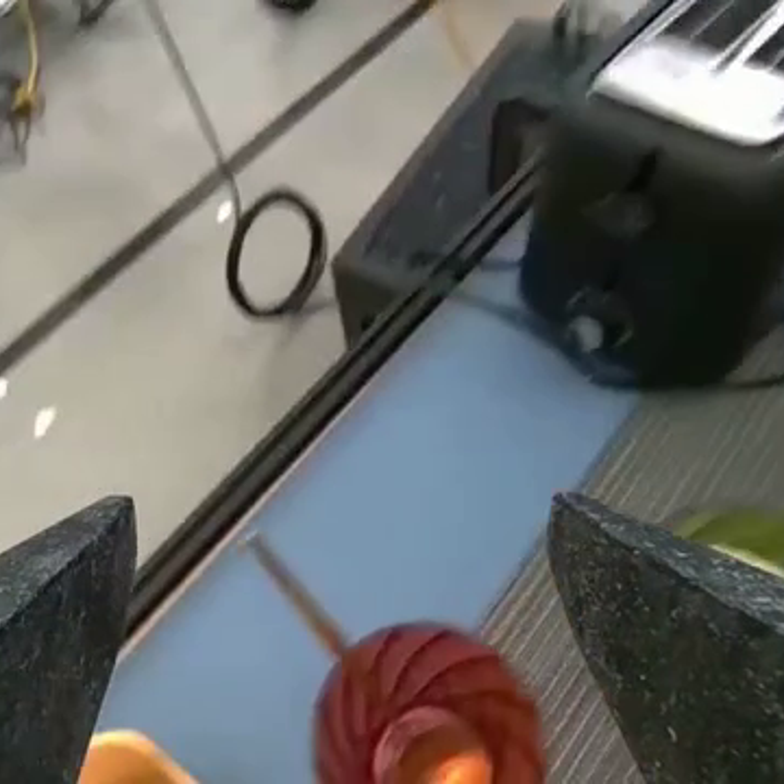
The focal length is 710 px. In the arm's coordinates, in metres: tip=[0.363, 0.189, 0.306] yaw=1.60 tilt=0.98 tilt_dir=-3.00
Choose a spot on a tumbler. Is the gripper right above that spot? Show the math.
Tumbler: pixel (432, 708)
Spot straight below the gripper: (407, 746)
Gap right in the picture ≈ 0.011 m
Gap up in the picture ≈ 0.013 m
Picture right, in the arm's axes = (cos(yaw), sin(yaw)) = (cos(1.60), sin(1.60)) = (-0.029, 1.000)
Picture up, in the arm's axes = (-sin(yaw), cos(yaw)) = (-1.000, -0.029)
Move = gap right × picture right + gap up × picture up = 0.011 × (-0.029, 1.000) + 0.013 × (-1.000, -0.029) = (-0.013, 0.011) m
New position = tip + move = (0.363, 0.189) + (-0.013, 0.011) = (0.350, 0.200) m
Distance to move = √((-0.013)² + 0.011²) = 0.017 m
Lined up (within 0.02 m)? 0.017 < 0.02, so yes
